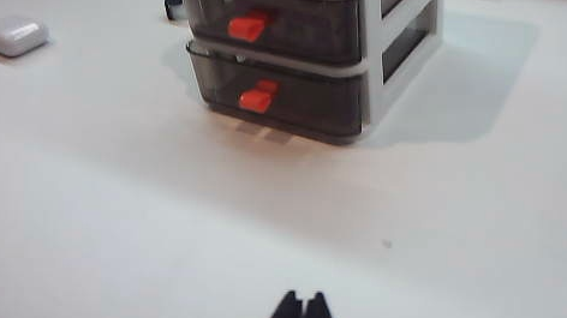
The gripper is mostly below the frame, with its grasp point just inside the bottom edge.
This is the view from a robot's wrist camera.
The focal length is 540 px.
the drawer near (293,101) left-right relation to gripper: left
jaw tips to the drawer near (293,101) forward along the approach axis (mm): 233
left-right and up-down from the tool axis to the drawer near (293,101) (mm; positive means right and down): (-37, 99)
